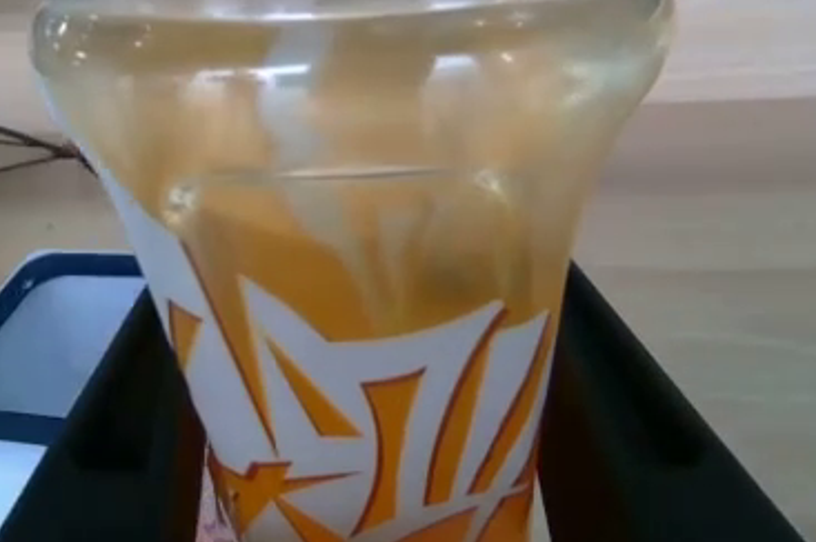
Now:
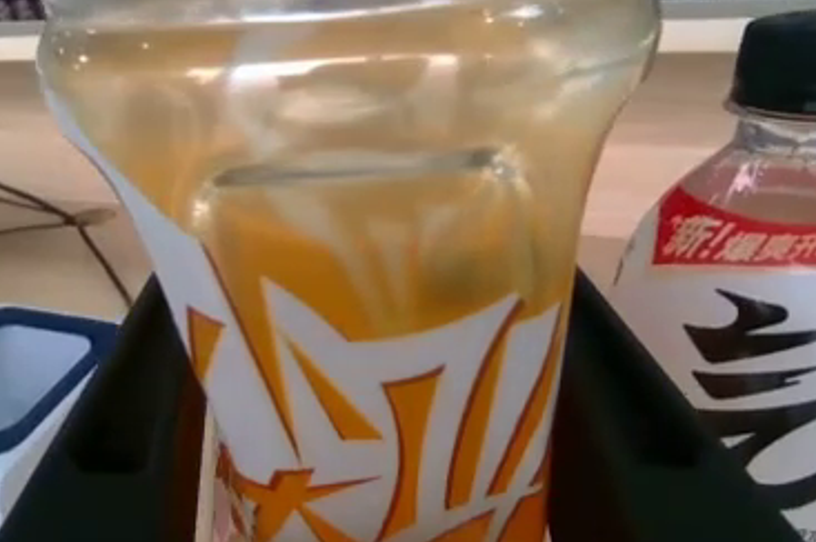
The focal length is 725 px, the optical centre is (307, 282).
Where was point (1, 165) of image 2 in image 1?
out of view
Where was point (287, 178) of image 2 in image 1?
moved
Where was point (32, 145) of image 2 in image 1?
[1, 71]
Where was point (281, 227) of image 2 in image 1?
moved
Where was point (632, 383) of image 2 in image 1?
on the gripper
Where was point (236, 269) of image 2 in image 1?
moved
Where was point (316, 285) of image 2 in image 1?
moved
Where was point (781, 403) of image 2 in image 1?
out of view
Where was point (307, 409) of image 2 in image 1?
moved
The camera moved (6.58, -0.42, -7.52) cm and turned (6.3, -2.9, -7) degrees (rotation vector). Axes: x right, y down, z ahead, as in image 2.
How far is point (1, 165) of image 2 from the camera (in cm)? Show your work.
Match in image 1: out of view, so can't triangulate
Estimated depth ≈ 75.5 cm
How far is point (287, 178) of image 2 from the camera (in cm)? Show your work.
Match in image 1: it moved, so can't triangulate
Estimated depth ≈ 7.0 cm
